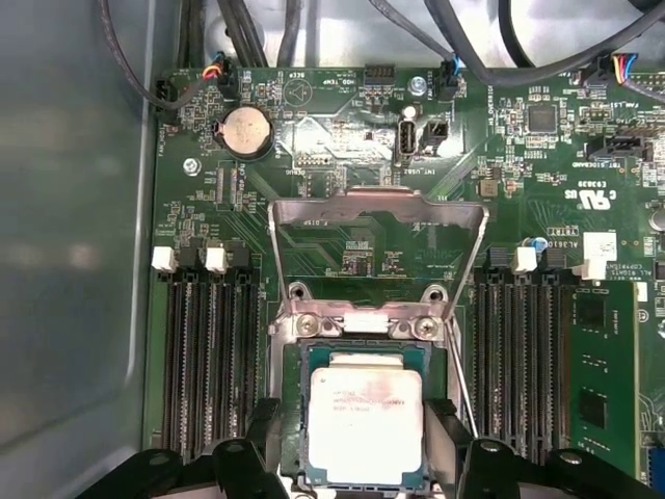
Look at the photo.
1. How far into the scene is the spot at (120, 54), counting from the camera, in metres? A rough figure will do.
The camera is 0.14 m from the spot at (120, 54).
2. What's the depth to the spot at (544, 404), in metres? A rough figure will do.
Estimated at 0.16 m.
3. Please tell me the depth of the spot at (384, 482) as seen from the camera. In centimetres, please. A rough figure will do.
15 cm or so.
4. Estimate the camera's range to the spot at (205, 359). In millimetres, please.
Approximately 167 mm.
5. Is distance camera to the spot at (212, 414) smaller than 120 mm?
No
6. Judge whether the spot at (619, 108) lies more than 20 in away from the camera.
No
